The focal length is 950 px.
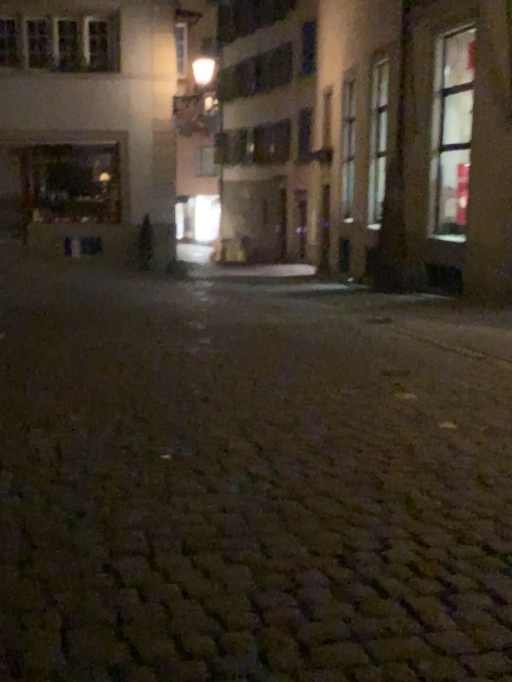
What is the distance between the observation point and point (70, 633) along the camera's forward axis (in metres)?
2.84

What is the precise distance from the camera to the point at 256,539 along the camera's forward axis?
3.67m

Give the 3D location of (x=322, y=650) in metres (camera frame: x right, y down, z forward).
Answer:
(0.20, 0.91, 2.79)

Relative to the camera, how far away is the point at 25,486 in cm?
414

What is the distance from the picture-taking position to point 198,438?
498 centimetres

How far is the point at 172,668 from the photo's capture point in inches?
105

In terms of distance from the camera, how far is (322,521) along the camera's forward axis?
3882mm

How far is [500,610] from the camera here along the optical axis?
3.10 metres

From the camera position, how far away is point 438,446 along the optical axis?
4.93 m

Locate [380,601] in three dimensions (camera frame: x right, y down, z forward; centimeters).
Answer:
(41, 86, 314)

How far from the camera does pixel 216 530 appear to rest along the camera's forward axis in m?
3.75
